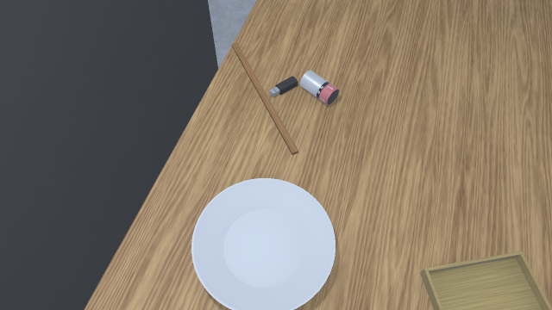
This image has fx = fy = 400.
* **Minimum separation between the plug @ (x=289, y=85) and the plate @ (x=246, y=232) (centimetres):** 13.9 centimeters
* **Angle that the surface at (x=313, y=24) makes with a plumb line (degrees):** 90 degrees
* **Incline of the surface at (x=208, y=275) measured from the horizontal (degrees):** 31 degrees
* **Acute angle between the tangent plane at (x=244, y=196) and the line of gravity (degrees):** 61 degrees
